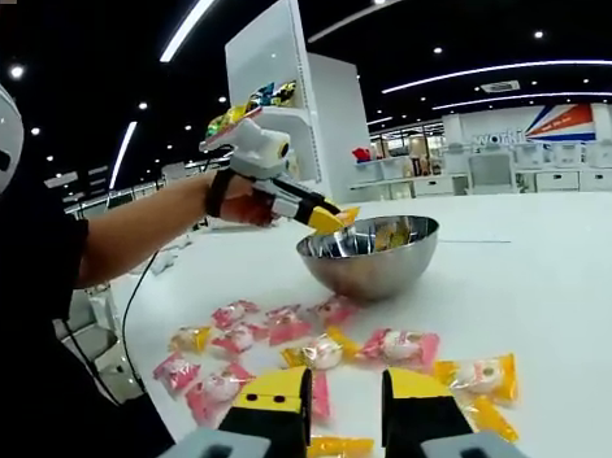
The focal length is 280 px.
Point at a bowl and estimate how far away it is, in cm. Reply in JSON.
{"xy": [367, 266], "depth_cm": 29.8}
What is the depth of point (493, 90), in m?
4.94
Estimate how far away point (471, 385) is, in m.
0.17
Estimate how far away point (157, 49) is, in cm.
200.0
